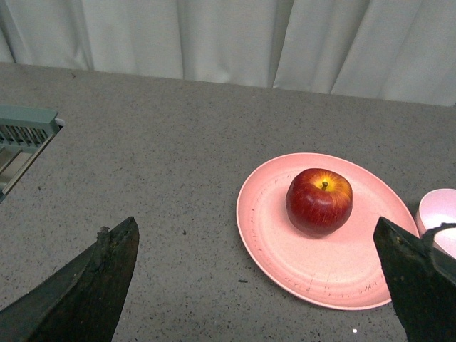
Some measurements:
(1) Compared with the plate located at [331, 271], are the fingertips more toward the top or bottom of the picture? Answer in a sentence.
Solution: The fingertips are nearer the top of the picture than the plate located at [331, 271].
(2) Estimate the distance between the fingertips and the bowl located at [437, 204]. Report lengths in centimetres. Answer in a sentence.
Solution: The gap from the gripper tips to the bowl is around 39.5 centimetres.
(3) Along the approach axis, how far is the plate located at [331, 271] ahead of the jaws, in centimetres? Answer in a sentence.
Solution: Only counting the approach direction, the plate is forward of the fingertip plane by 15.4 centimetres.
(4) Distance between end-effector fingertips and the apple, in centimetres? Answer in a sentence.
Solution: The apple is located 23.2 centimetres from the end effector's fingertips.
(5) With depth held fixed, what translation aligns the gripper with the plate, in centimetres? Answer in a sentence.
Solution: To face the plate head-on, the hand should translate 11.3 centimetres right and 19.9 centimetres down.
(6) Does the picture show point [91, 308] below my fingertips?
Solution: Yes.
